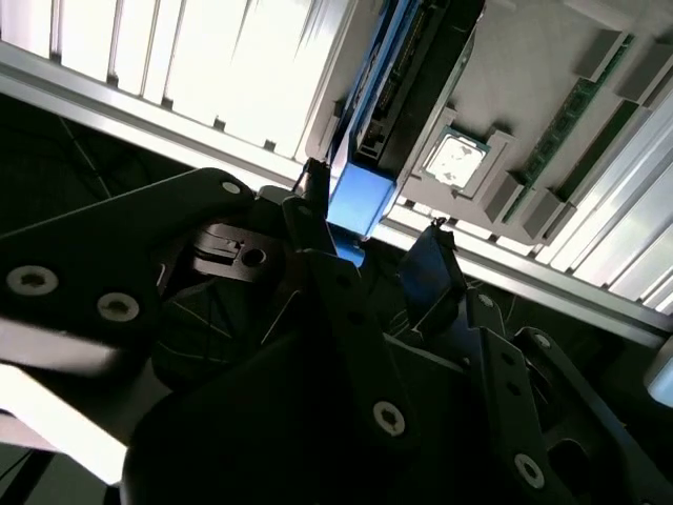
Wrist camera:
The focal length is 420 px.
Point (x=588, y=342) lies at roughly 145.7 centimetres from the camera.
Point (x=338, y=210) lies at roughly 16.5 centimetres from the camera.
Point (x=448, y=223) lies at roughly 34.3 centimetres from the camera.
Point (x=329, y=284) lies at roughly 8.7 centimetres from the camera.
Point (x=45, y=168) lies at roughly 118.4 centimetres from the camera.
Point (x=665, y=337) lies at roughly 39.5 centimetres from the camera.
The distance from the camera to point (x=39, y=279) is 6.1 centimetres.
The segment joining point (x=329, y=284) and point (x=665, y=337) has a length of 45.0 centimetres.
